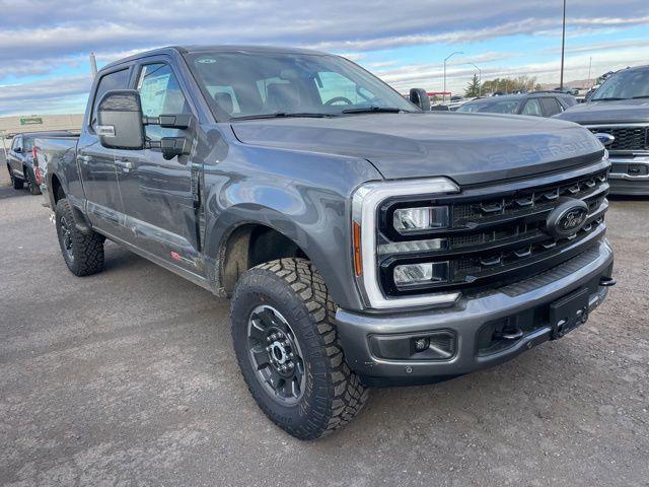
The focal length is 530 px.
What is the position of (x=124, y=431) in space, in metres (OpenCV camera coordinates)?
(-1.06, 1.00, 2.82)

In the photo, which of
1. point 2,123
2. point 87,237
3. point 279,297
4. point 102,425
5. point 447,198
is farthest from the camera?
point 2,123

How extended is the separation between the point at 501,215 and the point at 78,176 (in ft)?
13.3

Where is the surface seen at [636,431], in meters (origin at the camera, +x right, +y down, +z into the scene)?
(1.50, 0.90, 2.56)

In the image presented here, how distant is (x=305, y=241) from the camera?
2.31 meters

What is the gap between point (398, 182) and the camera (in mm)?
2061

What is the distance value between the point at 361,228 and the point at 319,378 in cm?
74

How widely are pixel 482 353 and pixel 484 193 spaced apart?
2.15ft

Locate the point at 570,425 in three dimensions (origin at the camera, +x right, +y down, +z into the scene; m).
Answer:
(1.22, 0.90, 2.64)

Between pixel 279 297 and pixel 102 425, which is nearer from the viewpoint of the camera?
pixel 279 297

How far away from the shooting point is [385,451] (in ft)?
8.35

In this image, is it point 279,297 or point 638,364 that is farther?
point 638,364

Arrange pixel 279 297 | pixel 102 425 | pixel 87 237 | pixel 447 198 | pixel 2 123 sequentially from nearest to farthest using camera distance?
pixel 447 198, pixel 279 297, pixel 102 425, pixel 87 237, pixel 2 123

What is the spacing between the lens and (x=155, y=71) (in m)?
3.65

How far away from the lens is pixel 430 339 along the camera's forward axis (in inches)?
85.0

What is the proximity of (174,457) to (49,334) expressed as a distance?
7.18 feet

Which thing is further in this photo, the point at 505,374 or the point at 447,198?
the point at 505,374

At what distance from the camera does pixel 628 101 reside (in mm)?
7863

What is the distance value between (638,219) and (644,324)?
11.1 ft

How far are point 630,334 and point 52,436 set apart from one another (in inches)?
140

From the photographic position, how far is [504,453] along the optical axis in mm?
2477

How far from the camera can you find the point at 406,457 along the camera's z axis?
2.50 meters

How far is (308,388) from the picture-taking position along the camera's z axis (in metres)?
2.45
